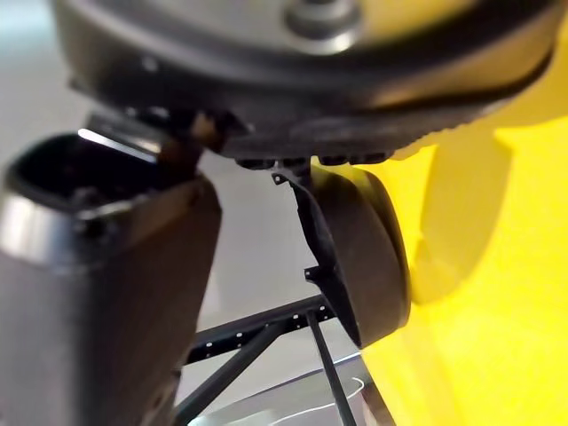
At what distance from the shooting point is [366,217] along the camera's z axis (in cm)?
13.0

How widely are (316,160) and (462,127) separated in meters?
0.056

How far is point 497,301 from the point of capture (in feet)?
0.313

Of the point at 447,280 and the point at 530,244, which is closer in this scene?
the point at 530,244

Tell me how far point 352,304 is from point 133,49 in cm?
13.2

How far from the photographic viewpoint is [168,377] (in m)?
0.065

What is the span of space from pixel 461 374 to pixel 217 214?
14.2cm

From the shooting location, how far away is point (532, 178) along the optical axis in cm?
7.2

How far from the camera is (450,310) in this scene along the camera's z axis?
124mm

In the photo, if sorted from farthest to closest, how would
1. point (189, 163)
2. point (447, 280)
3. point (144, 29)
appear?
point (447, 280), point (189, 163), point (144, 29)

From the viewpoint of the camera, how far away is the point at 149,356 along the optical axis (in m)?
0.057

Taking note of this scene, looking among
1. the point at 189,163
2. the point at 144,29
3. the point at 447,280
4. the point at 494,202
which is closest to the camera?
the point at 144,29

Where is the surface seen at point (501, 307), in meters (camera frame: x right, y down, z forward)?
(0.074, 0.031, 0.094)

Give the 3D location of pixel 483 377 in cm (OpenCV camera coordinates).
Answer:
(8.2, 6.8, 11.5)

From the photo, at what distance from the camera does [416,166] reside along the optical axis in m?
0.116

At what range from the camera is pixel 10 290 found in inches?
1.52

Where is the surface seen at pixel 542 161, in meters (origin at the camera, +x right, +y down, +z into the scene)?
(0.065, -0.014, 0.068)

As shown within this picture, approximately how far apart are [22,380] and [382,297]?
13.6cm

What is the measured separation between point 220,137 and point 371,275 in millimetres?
106

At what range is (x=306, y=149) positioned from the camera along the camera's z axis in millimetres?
68

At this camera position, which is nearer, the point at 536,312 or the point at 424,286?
the point at 536,312

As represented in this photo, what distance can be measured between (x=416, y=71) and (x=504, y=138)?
0.050m
